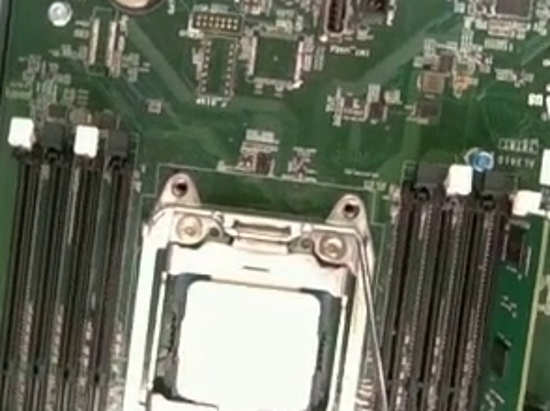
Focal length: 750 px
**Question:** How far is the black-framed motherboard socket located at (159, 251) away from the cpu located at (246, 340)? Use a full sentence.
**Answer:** The distance of the black-framed motherboard socket located at (159, 251) from the cpu located at (246, 340) is about 40 millimetres.

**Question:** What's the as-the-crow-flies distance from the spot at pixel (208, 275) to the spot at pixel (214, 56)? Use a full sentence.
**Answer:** The 3D distance between the spot at pixel (208, 275) and the spot at pixel (214, 56) comes to 71 millimetres.

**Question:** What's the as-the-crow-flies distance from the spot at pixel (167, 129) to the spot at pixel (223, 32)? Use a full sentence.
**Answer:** The estimated distance from the spot at pixel (223, 32) to the spot at pixel (167, 129) is 37 millimetres.

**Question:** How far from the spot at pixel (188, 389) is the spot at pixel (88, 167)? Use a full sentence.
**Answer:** In the real scene, the spot at pixel (88, 167) and the spot at pixel (188, 389) are separated by 78 millimetres, point to point.

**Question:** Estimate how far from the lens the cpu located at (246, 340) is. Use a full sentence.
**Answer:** The cpu located at (246, 340) sits 240 millimetres from the camera.

